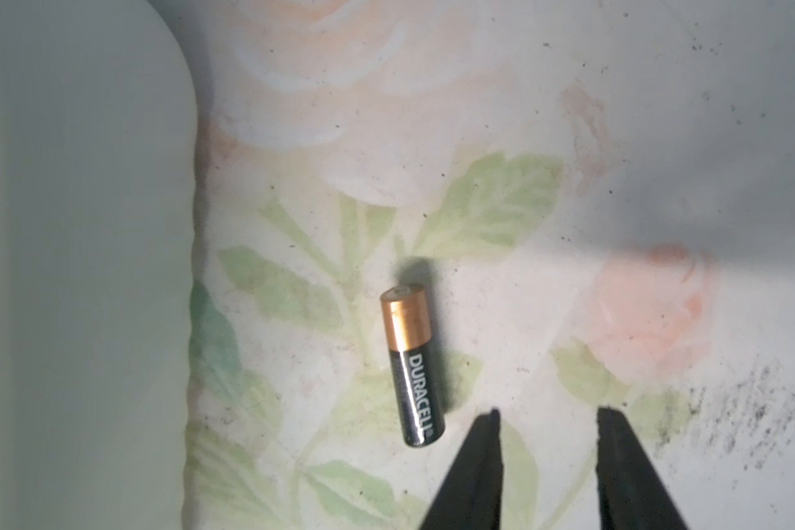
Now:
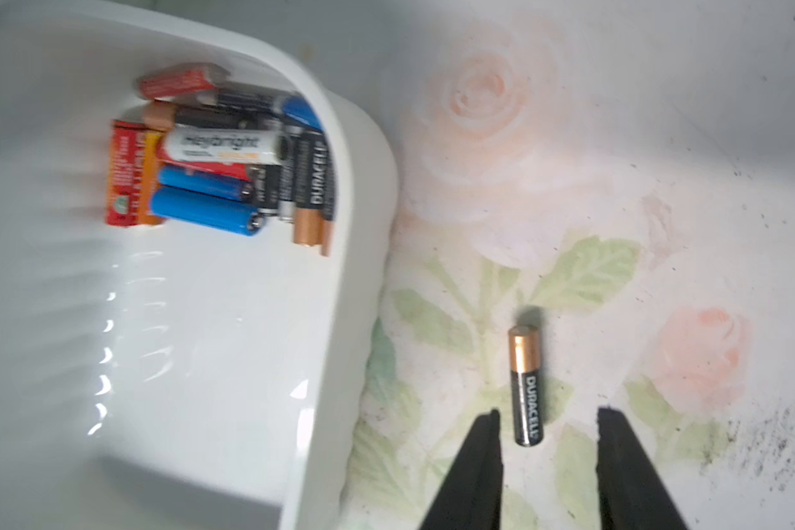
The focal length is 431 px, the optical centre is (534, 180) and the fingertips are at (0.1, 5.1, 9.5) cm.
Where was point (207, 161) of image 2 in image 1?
out of view
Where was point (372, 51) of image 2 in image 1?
out of view
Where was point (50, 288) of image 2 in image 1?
out of view
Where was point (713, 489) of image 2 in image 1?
[672, 473]
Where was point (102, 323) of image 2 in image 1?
out of view
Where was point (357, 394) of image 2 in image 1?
[181, 393]
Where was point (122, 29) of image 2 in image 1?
out of view
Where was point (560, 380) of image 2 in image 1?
[464, 353]
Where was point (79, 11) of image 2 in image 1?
out of view
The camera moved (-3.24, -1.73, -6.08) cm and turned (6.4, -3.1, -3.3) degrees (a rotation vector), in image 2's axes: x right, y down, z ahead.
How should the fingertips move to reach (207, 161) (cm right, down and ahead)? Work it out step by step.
In image 1: out of view, so can't triangulate
Depth: about 19.9 cm
Right of the camera = (x - centre x) * depth / focal length = (207 - 534) * 19.9 / 431 = -15.1 cm
Down from the camera = (y - centre y) * depth / focal length = (161 - 180) * 19.9 / 431 = -0.9 cm
From the fingertips = (right, down, depth) - fingertips = (-15.1, -0.9, 19.9) - (0.1, 5.1, 9.5) = (-15.2, -6.0, 10.4) cm
Between the fingers? no
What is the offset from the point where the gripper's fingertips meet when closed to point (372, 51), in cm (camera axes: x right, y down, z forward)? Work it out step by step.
In image 1: out of view, so can't triangulate
Depth: about 20.7 cm
Right of the camera: about -7.8 cm
Down from the camera: about -5.8 cm
From the fingertips = (right, down, depth) - fingertips = (-7.8, -5.8, 20.7) - (0.1, 5.1, 9.5) = (-7.9, -10.9, 11.2) cm
Between the fingers? no
